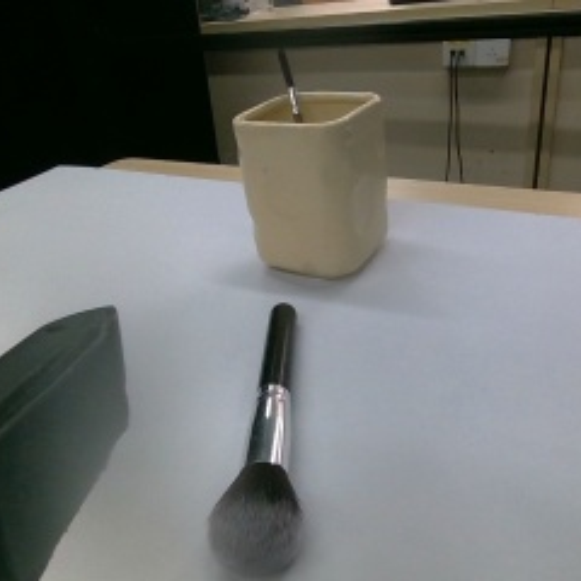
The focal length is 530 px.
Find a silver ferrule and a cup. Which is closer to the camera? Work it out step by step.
Silver ferrule: at (269, 427), depth: about 23.2 cm
Cup: at (313, 163), depth: about 31.4 cm
Compare the depths: 23.2 < 31.4
Closer: silver ferrule
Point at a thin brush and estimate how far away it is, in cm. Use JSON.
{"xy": [284, 64], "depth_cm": 37.9}
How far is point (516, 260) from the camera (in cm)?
36.1
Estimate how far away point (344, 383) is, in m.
0.274
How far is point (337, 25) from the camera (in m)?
1.130
